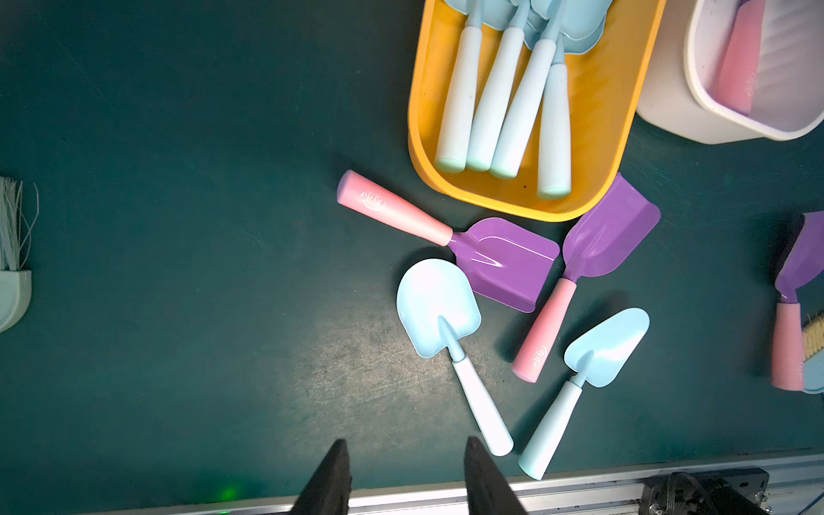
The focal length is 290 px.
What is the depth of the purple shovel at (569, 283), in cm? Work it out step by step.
Physical span: about 18.1 cm
Endpoints: (522, 346), (639, 193)
Apparent span = sqrt((639 - 522)^2 + (346 - 193)^2) = 193 px
Distance = focal length * physical span / apparent span = 290 * 18.1 / 193 = 27.2 cm
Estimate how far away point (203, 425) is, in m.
0.267
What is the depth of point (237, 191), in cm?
23.5
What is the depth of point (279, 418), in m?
0.277
